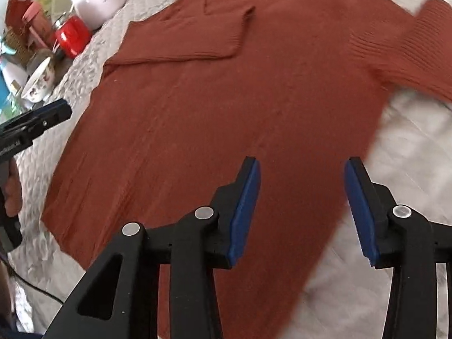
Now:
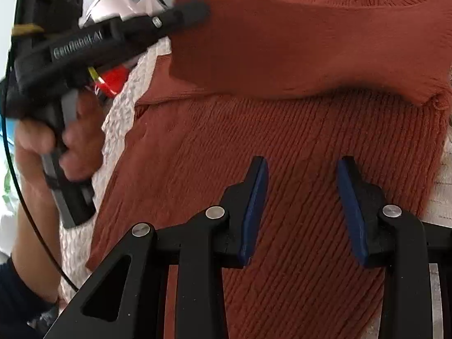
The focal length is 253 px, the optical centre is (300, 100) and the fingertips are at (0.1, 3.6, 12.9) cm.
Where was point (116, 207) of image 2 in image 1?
[79, 159]
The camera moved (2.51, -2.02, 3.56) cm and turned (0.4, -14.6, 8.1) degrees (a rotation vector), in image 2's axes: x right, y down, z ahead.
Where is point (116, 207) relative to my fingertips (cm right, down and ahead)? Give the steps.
In image 1: (79, 159)
Lens distortion: too large to triangulate
Depth by eye ≈ 18.6 cm
Right of the camera ≈ -18.4 cm
Down from the camera ≈ 10.7 cm
From the fingertips = (right, down, depth) − fingertips = (-18.4, 10.7, 18.6) − (0.1, 3.6, 12.9) = (-18.5, 7.1, 5.7) cm
Between the fingers? no
